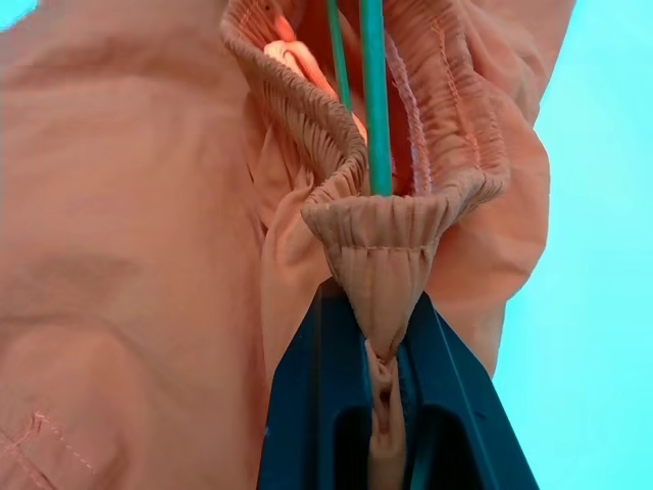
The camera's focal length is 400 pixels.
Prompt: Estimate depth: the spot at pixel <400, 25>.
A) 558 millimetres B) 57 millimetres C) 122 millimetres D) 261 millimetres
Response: C)

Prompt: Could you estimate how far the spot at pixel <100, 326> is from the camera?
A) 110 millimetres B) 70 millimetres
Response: A)

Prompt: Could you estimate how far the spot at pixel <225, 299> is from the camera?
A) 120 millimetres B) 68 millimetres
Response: A)

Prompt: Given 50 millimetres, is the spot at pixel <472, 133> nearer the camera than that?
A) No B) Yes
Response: A)

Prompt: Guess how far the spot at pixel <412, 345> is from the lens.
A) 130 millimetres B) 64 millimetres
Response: B)

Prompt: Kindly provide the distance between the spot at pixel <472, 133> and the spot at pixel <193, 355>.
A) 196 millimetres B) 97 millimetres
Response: B)

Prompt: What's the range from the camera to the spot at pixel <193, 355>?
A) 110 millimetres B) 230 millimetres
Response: A)

